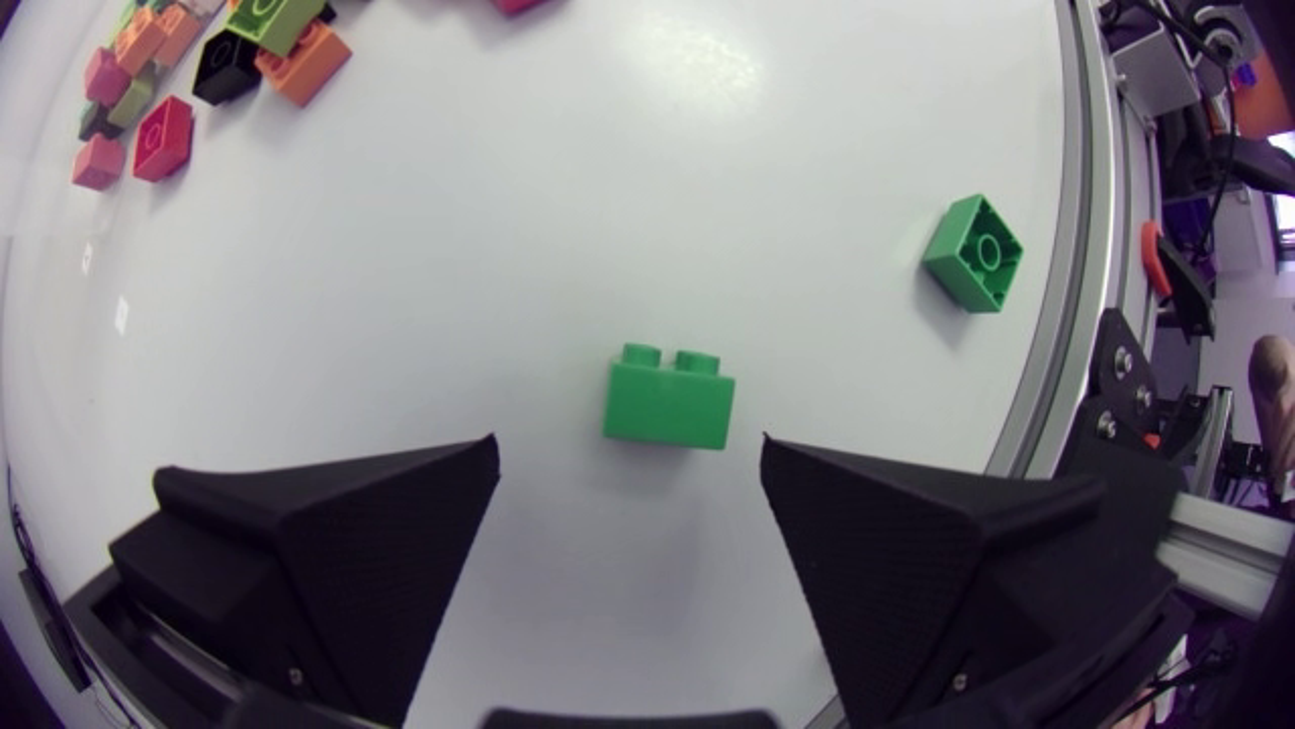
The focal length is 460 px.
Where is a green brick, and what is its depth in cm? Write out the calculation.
Position in the image: (668, 395)
Endpoints: (608, 389), (730, 405)
Apparent size = √((730 - 608)² + (405 - 389)²) = 123 px
Actual size ≈ 3.1 cm
Depth = focal length × actual size / apparent size = 460 × 3.1 / 123 = 11.6 cm
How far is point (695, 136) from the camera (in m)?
0.144
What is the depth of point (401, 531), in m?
0.064
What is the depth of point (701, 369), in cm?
12.1
